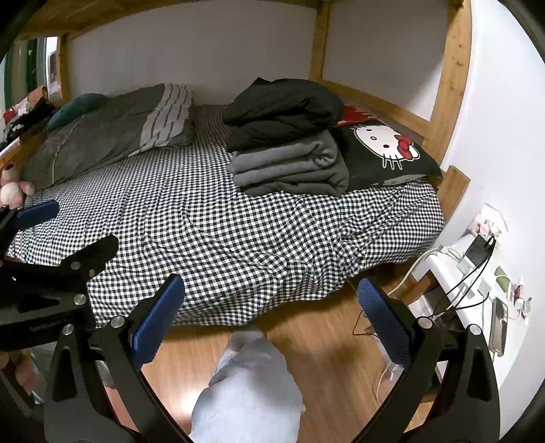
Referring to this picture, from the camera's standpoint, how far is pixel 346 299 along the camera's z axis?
2.553 feet

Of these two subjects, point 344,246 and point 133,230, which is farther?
point 344,246

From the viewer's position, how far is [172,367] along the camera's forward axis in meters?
0.54

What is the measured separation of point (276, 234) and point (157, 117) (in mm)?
785

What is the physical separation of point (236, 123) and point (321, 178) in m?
0.28

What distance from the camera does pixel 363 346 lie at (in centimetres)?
63.4

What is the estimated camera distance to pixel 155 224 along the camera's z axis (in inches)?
18.92

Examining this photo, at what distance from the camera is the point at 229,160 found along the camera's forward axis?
71.0 centimetres

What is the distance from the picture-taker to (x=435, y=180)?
2.082ft

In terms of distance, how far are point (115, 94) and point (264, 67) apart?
110.9cm

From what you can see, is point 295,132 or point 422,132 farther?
point 422,132

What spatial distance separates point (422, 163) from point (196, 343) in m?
1.04

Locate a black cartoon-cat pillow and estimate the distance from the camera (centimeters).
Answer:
[384,149], 61.0 centimeters

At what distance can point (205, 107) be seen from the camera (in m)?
1.24

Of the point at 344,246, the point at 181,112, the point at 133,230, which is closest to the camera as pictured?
the point at 133,230

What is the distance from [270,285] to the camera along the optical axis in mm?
531

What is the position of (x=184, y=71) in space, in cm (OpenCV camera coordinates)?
(-58.3, -100.1, 106.8)

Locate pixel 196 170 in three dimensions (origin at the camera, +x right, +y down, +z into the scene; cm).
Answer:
(-25.1, -16.6, 67.2)
